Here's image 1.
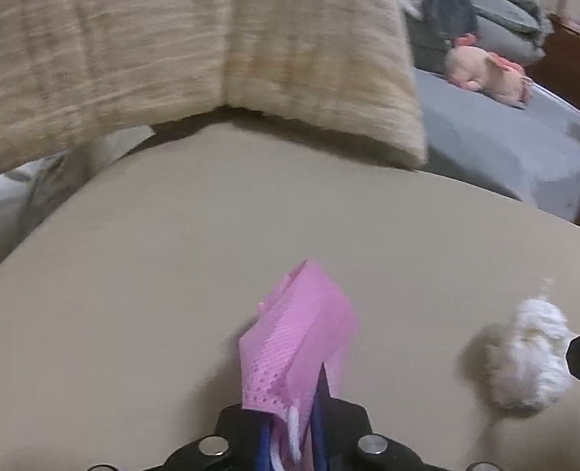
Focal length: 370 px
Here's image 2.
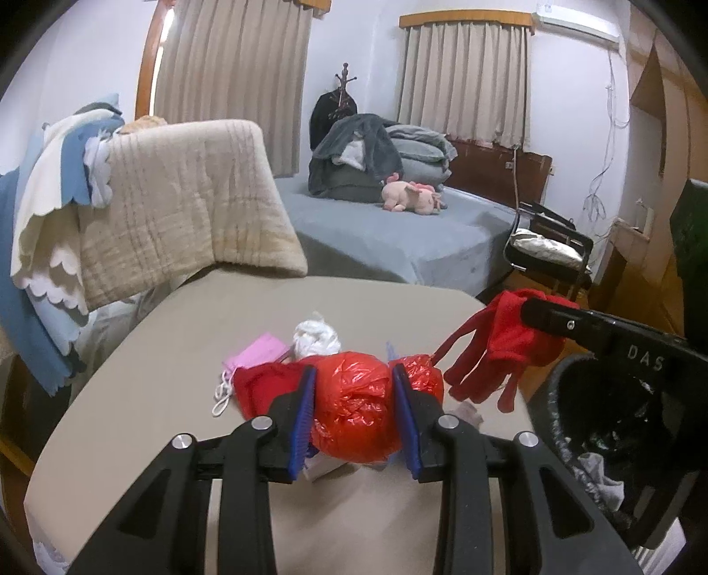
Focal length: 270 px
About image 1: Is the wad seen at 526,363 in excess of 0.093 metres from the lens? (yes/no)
Yes
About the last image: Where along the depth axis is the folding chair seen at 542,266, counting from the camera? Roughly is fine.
1.03 metres
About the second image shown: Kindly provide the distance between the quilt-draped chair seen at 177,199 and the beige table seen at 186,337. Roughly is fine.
0.22 metres
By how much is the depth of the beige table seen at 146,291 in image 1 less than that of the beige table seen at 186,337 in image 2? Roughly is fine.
0.16 metres
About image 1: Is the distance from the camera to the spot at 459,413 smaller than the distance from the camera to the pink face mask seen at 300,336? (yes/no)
No
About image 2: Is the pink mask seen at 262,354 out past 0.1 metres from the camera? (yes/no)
Yes
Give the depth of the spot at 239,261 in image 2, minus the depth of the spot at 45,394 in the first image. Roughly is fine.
0.35 metres
